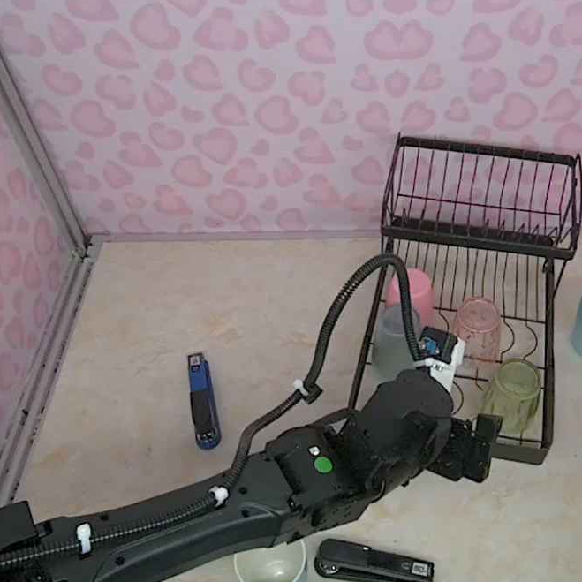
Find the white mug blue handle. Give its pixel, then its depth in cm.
(271, 578), 83.9 cm
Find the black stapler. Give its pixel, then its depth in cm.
(336, 557), 80.6 cm
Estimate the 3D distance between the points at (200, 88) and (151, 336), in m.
0.407
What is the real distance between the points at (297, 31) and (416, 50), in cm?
17.9
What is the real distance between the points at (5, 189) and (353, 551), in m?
0.770
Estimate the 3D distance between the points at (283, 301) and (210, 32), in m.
0.440
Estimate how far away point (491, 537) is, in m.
0.877
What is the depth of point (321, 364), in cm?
60.0
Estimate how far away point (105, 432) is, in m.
0.985
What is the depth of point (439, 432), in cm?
55.6
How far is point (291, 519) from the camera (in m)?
0.513
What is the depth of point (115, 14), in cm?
94.1
